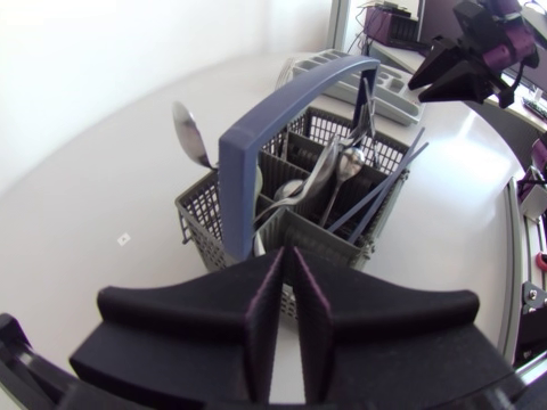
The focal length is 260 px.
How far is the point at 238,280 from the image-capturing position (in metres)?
0.065

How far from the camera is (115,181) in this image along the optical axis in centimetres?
38.3

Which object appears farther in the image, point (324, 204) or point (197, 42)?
point (197, 42)

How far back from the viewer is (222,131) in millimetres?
481

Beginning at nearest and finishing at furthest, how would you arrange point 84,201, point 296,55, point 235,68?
point 84,201 → point 235,68 → point 296,55

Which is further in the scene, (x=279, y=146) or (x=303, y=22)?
(x=303, y=22)

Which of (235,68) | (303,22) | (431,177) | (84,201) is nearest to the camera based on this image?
(84,201)

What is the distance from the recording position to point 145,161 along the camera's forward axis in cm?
42.0

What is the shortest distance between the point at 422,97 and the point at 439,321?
29.3 centimetres

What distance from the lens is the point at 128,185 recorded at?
37.8cm

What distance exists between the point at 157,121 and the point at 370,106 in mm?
451

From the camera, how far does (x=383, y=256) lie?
307 millimetres

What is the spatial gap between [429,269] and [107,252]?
1.410 feet

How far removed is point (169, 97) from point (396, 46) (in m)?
1.226

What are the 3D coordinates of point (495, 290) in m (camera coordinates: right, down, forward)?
(0.316, 0.134, 0.256)

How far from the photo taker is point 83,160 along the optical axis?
16.58 inches

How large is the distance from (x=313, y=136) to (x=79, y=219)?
1.263 feet

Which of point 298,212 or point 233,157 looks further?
point 298,212

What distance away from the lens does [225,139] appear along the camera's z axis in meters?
0.113

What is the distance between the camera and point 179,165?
41.2cm

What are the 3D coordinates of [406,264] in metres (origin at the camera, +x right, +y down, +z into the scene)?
(0.170, 0.080, 0.297)

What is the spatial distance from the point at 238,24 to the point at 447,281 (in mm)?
927

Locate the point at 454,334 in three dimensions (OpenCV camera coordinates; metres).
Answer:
(0.035, 0.026, 0.037)
